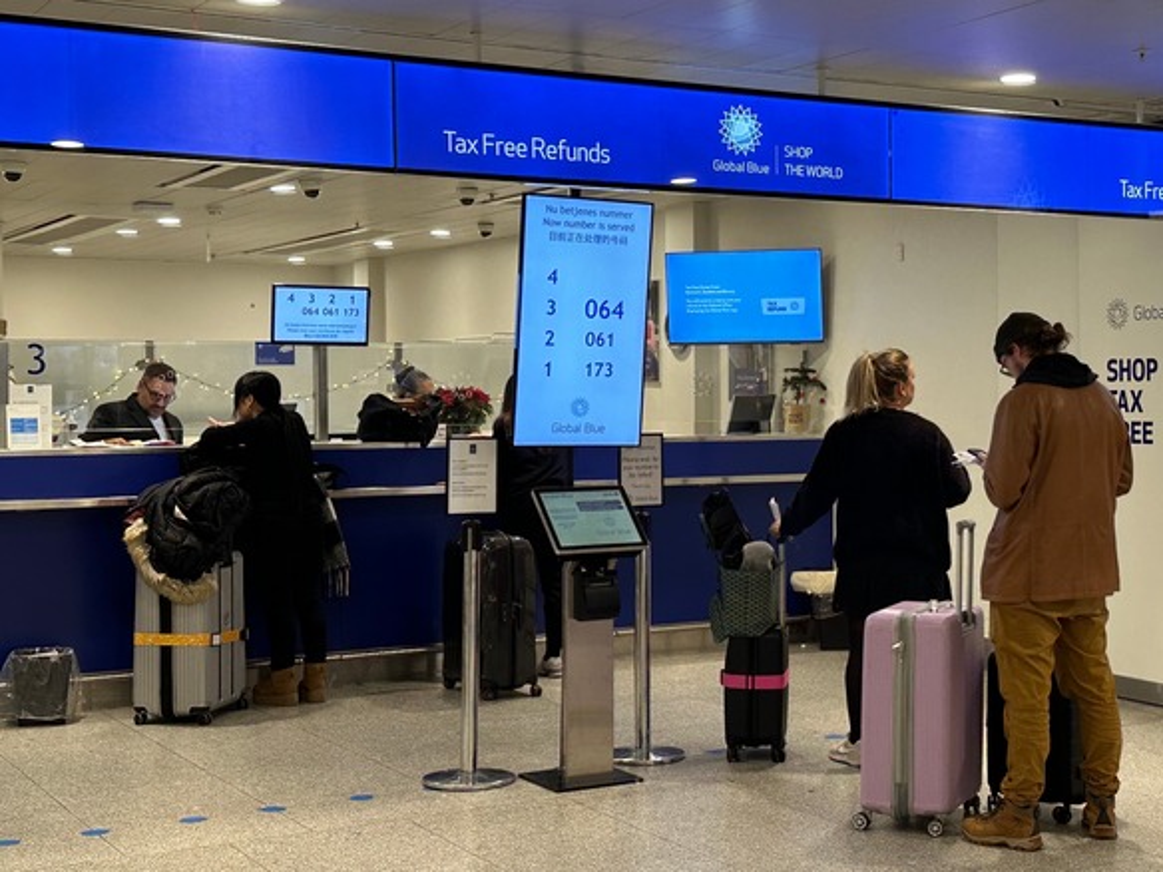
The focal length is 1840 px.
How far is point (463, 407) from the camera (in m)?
9.37
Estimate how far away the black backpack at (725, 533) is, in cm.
673.4
